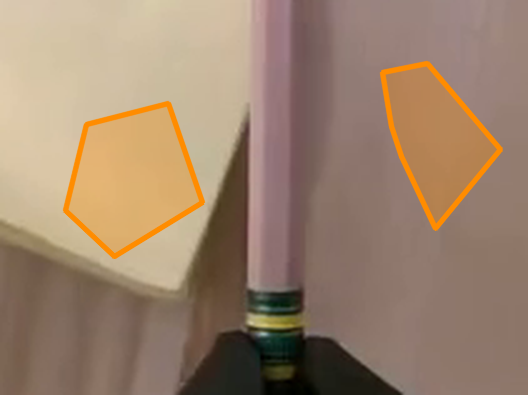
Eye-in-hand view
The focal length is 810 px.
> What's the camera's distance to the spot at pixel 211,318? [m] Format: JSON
{"result_m": 0.158}
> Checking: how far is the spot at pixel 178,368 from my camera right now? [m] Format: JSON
{"result_m": 0.158}
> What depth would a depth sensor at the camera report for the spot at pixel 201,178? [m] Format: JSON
{"result_m": 0.148}
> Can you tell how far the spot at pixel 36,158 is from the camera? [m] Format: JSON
{"result_m": 0.147}
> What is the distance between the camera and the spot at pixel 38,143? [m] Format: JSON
{"result_m": 0.147}
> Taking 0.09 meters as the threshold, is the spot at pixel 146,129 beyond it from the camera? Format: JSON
{"result": true}
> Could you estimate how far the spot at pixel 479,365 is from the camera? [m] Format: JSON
{"result_m": 0.158}
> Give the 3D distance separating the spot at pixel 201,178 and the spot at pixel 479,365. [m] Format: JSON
{"result_m": 0.065}
